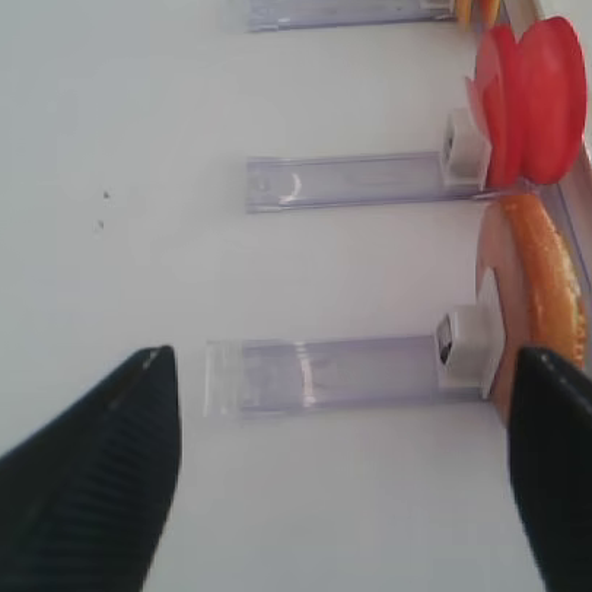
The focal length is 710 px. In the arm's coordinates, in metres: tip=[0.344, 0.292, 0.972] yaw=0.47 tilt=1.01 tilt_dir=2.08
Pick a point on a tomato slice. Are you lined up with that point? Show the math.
Tomato slice: at (551, 73)
Spot straight below the gripper: (371, 581)
Offset right in the picture ≈ 0.093 m
Offset up in the picture ≈ 0.196 m
Picture right, in the arm's axes = (cos(yaw), sin(yaw)) = (cos(0.47), sin(0.47)) = (0.892, 0.453)
Picture up, in the arm's axes = (-sin(yaw), cos(yaw)) = (-0.453, 0.892)
Move = offset right × picture right + offset up × picture up = 0.093 × (0.892, 0.453) + 0.196 × (-0.453, 0.892) = (-0.006, 0.217) m
New position = tip + move = (0.344, 0.292) + (-0.006, 0.217) = (0.338, 0.509) m
Length of the move = √((-0.006)² + 0.217²) = 0.217 m
Lined up (within 0.02 m)? 0.217 ≥ 0.02, so no
